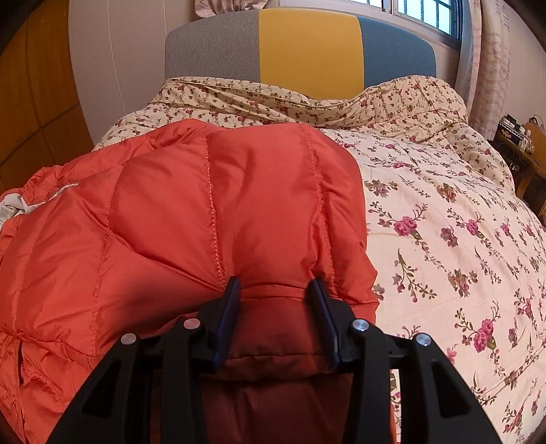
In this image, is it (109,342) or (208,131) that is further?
(208,131)

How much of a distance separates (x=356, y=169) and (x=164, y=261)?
0.473ft

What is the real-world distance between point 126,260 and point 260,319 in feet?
0.278

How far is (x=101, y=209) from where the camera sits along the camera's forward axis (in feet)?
0.379

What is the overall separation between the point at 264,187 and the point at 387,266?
10.5cm

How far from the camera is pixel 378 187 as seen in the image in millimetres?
206

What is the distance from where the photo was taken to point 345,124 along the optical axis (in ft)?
2.208

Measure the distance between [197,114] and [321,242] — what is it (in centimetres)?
75.4

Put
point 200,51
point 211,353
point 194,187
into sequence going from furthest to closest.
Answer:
point 200,51, point 194,187, point 211,353

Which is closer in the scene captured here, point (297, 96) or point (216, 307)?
point (216, 307)

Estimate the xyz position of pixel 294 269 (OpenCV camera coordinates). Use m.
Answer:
(0.011, 0.024, 0.108)

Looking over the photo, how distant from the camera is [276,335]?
0.085 m

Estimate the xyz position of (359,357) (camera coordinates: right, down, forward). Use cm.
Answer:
(2.9, 4.5, 5.9)

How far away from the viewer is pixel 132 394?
0.128 feet

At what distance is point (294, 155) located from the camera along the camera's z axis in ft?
0.445

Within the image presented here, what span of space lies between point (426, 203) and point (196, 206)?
21.6 cm

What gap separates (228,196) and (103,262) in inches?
3.53

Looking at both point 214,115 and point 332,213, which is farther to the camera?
point 214,115

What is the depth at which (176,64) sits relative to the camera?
620 millimetres

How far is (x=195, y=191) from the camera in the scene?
12.7 centimetres

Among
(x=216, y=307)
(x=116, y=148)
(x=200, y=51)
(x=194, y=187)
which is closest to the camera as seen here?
(x=216, y=307)

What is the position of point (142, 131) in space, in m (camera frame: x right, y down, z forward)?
(-0.353, -0.251, 0.483)

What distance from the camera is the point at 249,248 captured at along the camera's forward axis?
113 millimetres
